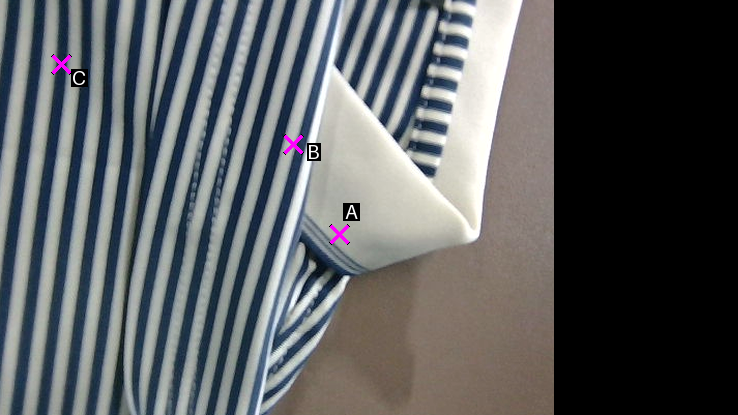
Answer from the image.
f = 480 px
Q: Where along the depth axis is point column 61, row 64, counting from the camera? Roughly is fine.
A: About 12 centimetres from the camera.
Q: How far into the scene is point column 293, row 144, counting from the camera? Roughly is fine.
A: It's 13 centimetres away.
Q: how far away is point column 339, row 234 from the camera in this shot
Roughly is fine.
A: That's 14 centimetres.
